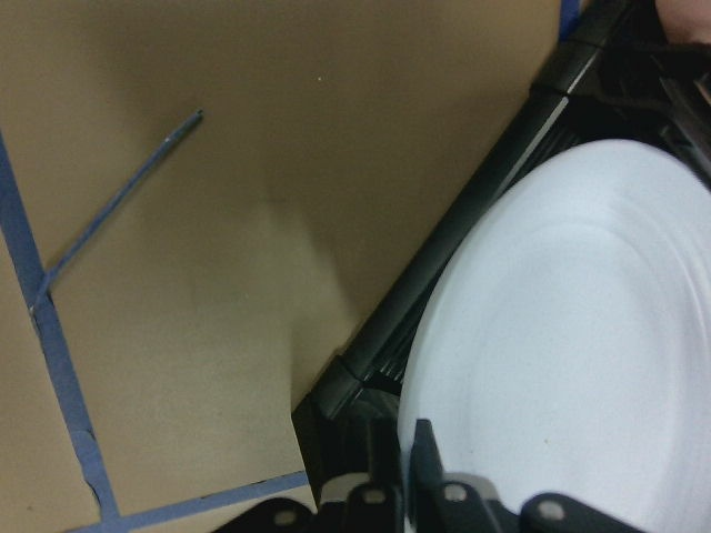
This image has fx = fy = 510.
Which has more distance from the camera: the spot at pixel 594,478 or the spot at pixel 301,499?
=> spot at pixel 301,499
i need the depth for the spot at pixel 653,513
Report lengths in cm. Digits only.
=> 22
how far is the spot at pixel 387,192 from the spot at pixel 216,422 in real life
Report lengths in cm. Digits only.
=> 14
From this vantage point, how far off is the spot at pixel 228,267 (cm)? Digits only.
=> 23
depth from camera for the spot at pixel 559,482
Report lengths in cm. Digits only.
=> 20
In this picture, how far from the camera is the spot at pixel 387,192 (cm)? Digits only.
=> 24
